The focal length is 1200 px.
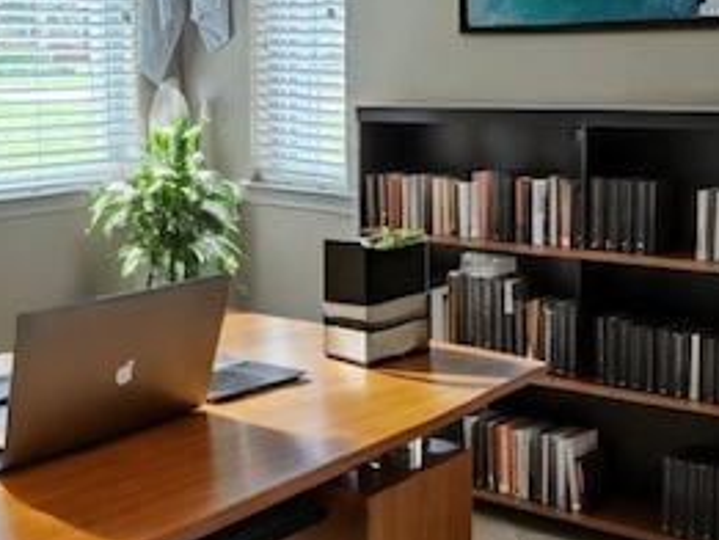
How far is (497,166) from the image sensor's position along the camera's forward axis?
3.80 m

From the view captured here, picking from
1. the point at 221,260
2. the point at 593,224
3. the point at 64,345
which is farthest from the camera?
the point at 221,260

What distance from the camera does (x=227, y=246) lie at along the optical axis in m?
4.21

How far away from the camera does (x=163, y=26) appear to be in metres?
4.34

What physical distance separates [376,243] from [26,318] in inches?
36.2

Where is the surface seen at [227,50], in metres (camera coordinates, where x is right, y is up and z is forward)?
(-0.49, 0.82, 4.41)

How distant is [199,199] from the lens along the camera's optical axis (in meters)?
4.08

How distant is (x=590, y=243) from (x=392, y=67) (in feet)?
3.23

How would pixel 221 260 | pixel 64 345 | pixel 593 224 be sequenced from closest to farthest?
pixel 64 345 < pixel 593 224 < pixel 221 260

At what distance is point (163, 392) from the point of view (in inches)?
80.1

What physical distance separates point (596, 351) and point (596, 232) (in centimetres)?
35

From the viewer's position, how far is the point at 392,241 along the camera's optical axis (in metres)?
2.46

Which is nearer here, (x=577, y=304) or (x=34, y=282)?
(x=577, y=304)

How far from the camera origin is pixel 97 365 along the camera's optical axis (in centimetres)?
186

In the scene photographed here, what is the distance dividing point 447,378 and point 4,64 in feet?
7.70

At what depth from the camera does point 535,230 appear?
3.50 meters

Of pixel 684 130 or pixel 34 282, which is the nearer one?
pixel 684 130

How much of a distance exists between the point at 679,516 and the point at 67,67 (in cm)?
252

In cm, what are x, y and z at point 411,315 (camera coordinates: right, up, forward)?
(11, -9, 253)

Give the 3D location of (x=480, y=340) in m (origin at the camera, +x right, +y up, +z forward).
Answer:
(0.35, -0.20, 3.61)

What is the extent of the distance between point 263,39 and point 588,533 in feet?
6.63

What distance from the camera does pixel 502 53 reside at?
370 centimetres

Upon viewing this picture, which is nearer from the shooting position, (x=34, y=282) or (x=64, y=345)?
(x=64, y=345)
